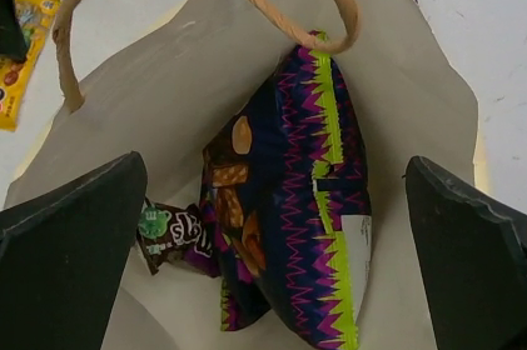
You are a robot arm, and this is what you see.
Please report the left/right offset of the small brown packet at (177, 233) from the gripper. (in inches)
Best guess: 3.3 in to the left.
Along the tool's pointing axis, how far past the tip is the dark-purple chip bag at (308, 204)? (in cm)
5.9 cm.
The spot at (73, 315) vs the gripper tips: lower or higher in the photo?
The spot at (73, 315) is lower in the photo.
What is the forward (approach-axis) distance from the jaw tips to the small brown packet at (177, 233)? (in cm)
Roughly 7.8 cm.
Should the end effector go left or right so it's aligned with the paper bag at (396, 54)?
Right.
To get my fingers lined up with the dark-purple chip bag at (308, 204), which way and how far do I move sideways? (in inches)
It's 0.5 in to the right.
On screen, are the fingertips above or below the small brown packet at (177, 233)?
In the photo, the fingertips are above the small brown packet at (177, 233).
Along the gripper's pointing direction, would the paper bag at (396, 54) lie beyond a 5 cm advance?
yes
